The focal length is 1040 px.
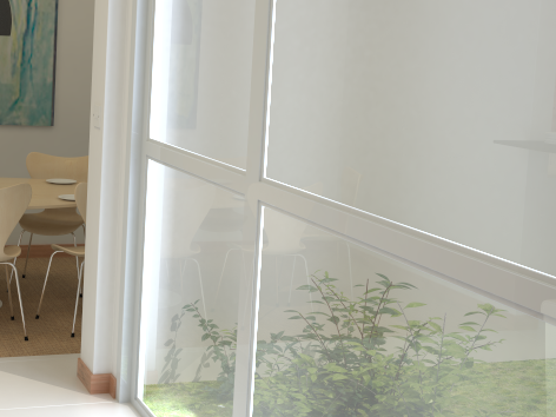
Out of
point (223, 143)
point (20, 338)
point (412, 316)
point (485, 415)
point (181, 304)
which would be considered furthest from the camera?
point (20, 338)

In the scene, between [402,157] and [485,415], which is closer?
[485,415]

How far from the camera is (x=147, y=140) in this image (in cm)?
474

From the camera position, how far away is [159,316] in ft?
15.1

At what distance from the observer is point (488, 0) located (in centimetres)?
241

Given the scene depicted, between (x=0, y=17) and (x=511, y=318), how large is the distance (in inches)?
179

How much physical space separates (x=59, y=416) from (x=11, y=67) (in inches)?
145

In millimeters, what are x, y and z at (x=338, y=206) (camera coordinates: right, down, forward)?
(174, -7, 3065)

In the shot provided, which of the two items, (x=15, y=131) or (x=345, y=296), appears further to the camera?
(x=15, y=131)

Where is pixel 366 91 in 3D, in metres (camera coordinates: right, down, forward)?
(0.24, -0.33, 2.91)

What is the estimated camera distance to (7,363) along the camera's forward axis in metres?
5.42

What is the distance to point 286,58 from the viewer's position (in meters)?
3.38

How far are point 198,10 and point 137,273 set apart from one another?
4.51 feet

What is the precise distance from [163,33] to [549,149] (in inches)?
104

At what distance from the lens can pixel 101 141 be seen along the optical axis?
16.1ft

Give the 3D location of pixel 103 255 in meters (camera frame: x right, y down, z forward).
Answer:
(-0.84, 0.22, 4.98)

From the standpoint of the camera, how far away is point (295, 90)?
10.9 ft

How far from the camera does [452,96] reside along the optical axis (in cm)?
254

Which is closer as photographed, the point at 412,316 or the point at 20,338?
the point at 412,316

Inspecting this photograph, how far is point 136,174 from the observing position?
481 centimetres

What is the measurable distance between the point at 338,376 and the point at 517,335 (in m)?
0.85

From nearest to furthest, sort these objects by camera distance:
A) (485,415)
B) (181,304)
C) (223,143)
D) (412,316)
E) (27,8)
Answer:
(485,415)
(412,316)
(223,143)
(181,304)
(27,8)

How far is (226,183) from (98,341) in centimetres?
156
